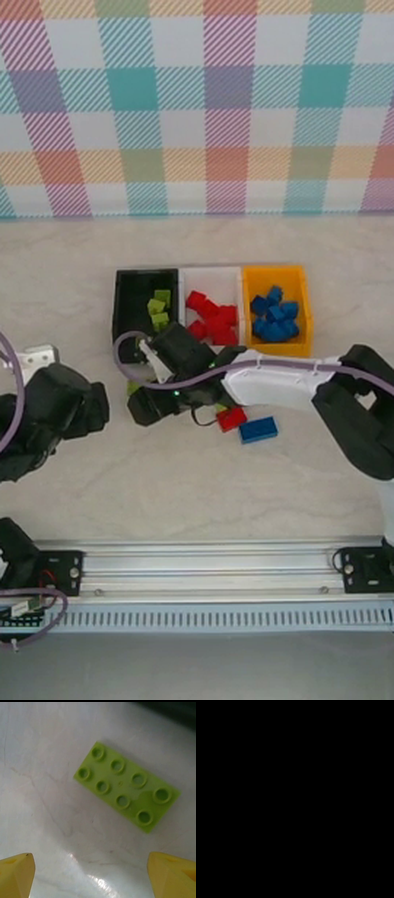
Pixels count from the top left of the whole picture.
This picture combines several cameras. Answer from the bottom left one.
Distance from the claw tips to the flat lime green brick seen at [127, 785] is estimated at 50 mm.
